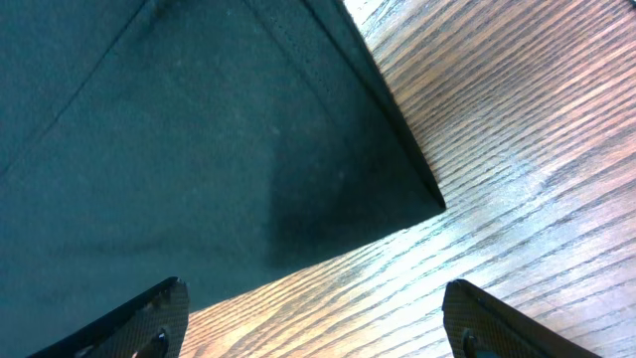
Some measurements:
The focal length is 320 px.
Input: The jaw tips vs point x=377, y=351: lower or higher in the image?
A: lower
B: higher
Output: B
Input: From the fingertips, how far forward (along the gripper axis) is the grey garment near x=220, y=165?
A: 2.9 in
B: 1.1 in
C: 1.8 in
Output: A
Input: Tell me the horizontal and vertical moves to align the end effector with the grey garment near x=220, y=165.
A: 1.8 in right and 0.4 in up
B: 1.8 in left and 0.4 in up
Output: B
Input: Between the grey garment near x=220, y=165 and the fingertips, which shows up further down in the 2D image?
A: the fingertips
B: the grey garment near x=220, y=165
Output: A
